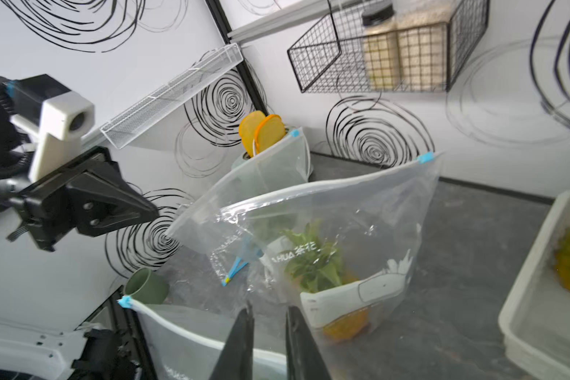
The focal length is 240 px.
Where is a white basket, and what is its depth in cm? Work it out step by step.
Location: (157, 105)
Endpoints: (108, 139), (239, 50)
Apparent span = sqrt((239 - 108)**2 + (139 - 50)**2) = 158 px
Physical span ~ 44.3 cm
Distance = focal length * physical span / apparent span = 240 * 44.3 / 158 = 67.3 cm
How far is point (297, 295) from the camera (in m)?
0.335
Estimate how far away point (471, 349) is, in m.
0.351
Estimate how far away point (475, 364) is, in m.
0.338
